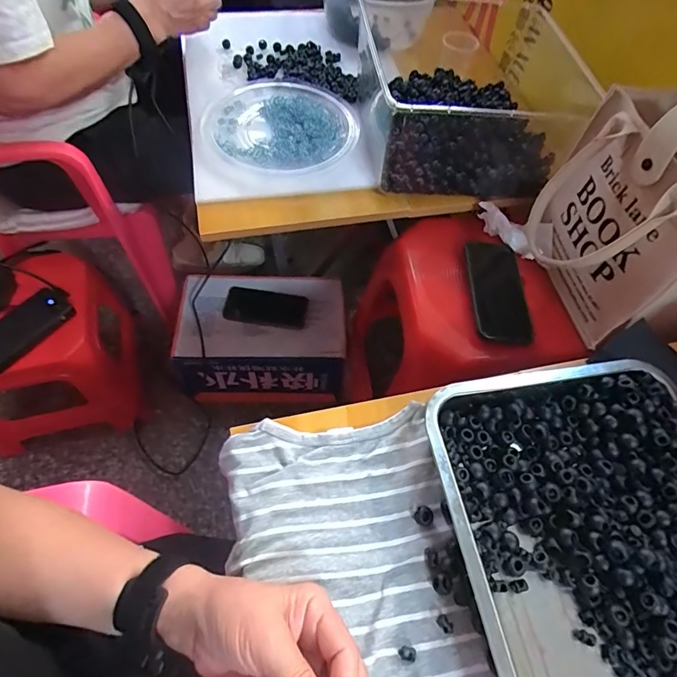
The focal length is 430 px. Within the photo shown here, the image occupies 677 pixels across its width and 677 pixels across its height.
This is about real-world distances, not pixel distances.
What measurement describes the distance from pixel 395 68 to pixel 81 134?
586 mm

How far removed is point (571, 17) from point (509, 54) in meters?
0.170

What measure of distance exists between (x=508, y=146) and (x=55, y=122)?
0.655m

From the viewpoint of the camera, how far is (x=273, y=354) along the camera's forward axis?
2.728 feet

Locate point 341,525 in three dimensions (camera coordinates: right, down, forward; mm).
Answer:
(2, 158, 366)

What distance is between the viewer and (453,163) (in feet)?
2.026

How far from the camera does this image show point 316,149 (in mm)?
648

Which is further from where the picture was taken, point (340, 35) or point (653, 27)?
point (340, 35)

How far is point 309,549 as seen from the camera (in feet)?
1.162

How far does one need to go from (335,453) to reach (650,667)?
0.286 m

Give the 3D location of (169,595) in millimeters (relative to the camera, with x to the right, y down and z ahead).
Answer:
(-118, 180, 303)

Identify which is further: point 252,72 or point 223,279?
point 223,279

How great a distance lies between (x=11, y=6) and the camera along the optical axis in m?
0.494

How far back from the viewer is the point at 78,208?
29.47 inches

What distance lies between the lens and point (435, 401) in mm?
380

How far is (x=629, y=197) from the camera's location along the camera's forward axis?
0.476 m

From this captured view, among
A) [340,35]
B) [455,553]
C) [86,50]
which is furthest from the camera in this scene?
[340,35]

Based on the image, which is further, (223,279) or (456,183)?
(223,279)

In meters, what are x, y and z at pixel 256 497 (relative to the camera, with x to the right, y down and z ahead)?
(-0.070, 0.136, 0.369)

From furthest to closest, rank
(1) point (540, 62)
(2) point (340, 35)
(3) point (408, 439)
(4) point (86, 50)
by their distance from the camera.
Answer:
(2) point (340, 35)
(1) point (540, 62)
(4) point (86, 50)
(3) point (408, 439)

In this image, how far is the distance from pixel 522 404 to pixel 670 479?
132mm

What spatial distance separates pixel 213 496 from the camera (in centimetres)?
88.3

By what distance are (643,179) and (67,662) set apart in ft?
2.253
